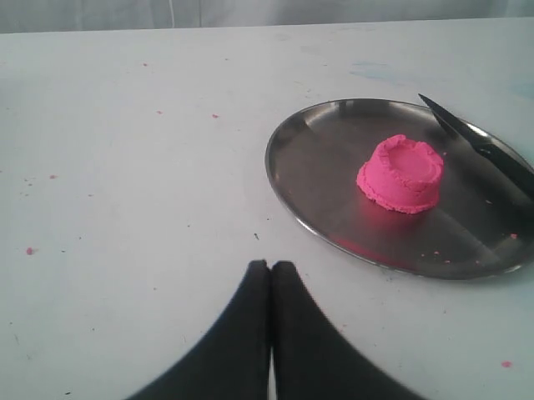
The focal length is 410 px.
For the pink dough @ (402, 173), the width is 6.5 centimetres.
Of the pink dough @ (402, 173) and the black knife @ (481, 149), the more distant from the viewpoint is the black knife.
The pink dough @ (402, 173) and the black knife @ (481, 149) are 12.3 centimetres apart.
